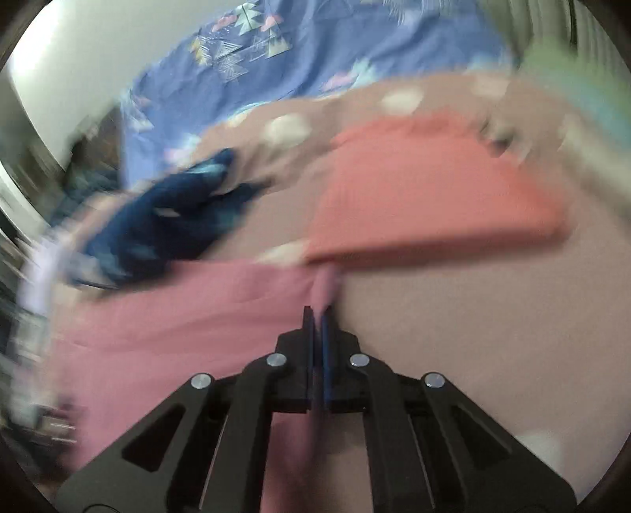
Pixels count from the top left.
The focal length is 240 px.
whats closer to the camera the spot at pixel (418, 217) or the spot at pixel (204, 297)
Tell me briefly.
The spot at pixel (418, 217) is nearer the lens.

Judging from the image, how far is the spot at pixel (499, 120) from the pink garment at (189, 307)? Report lengths in cm. No need to be exact. Tell me briefly.
Roughly 45 cm.

At which pixel can you see the folded coral garment, and how far away, in cm?
(426, 197), 15 cm

